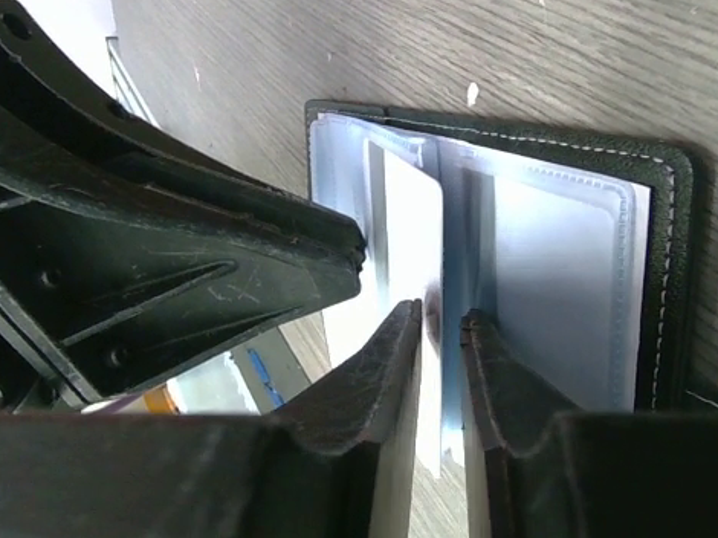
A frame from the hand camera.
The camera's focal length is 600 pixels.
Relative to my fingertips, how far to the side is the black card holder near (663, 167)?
38 millimeters to the right.
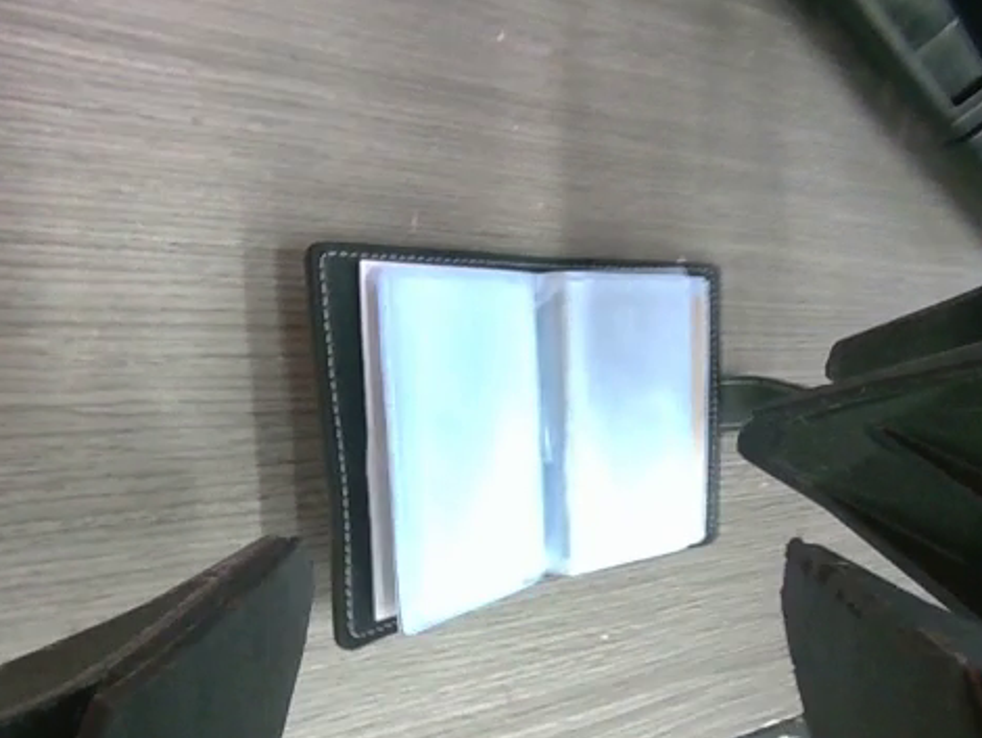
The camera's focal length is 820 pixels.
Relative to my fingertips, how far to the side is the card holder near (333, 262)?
54 millimeters to the left.
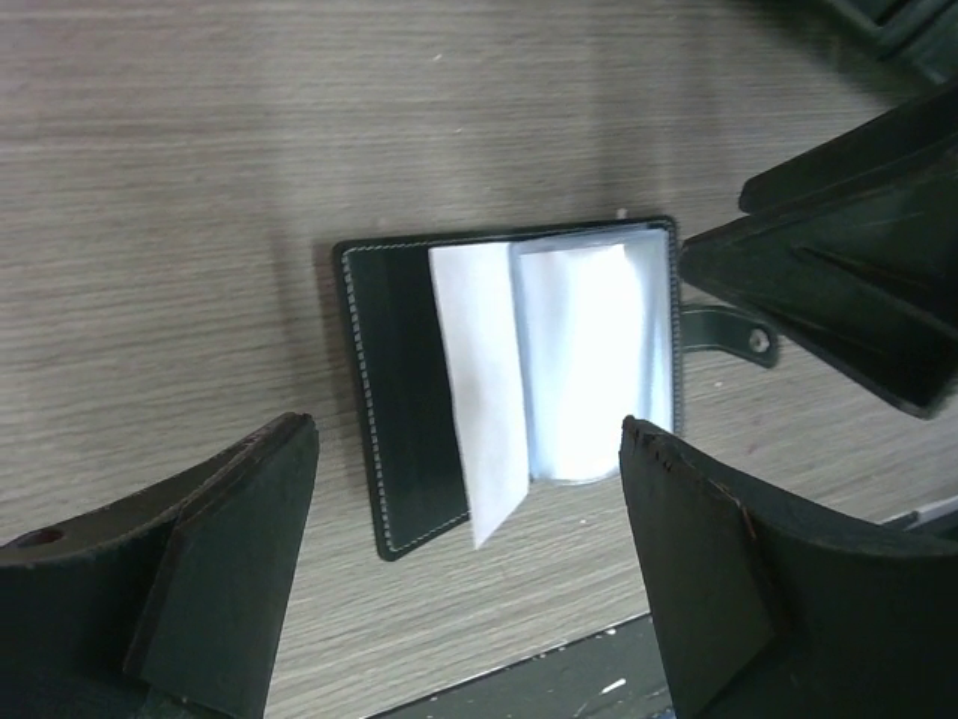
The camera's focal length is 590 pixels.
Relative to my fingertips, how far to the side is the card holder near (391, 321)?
24 millimeters to the left.
